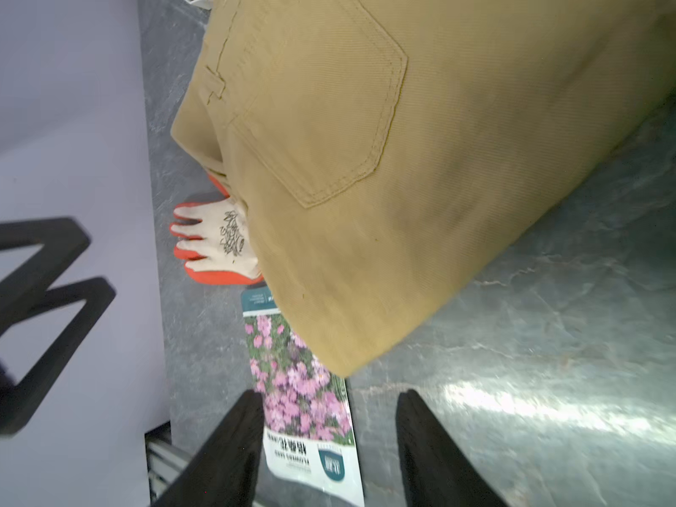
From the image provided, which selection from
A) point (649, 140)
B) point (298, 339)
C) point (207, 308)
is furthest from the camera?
point (207, 308)

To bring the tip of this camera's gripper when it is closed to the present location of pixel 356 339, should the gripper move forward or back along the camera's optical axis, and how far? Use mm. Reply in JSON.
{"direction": "forward", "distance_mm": 78}

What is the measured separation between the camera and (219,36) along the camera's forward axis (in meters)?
0.252

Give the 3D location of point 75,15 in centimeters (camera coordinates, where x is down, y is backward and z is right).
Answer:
(-30.3, -36.5, -35.9)

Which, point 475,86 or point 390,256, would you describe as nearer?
point 475,86

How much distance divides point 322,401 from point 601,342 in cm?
18.1

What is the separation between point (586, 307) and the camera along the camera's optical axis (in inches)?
5.97

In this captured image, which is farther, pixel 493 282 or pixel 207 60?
pixel 207 60

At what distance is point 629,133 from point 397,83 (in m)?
0.111

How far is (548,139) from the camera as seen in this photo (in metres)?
0.133

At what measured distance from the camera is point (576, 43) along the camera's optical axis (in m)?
0.124

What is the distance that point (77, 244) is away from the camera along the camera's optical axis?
0.373 ft

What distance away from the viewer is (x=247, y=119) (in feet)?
0.759

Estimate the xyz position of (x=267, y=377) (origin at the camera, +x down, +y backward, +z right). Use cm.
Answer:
(10.9, -26.6, -6.7)

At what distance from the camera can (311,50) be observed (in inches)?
7.72

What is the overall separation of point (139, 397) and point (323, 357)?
38.8cm

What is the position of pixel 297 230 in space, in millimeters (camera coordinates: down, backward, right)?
(-15, -197, -29)

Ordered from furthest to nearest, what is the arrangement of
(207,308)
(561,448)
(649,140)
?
(207,308) → (561,448) → (649,140)

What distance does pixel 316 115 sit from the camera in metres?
0.198

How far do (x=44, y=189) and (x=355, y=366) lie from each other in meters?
0.438

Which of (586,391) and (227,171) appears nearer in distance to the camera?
(586,391)

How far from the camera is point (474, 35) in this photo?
14.3cm

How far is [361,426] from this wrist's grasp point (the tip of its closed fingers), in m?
0.147

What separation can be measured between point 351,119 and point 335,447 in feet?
0.758

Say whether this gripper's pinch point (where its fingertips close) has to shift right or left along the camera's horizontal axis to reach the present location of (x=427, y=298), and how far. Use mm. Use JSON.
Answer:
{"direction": "right", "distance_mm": 52}

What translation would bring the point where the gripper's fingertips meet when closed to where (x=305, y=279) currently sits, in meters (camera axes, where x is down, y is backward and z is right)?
(-0.033, -0.092, -0.018)

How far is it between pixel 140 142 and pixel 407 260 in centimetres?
46.6
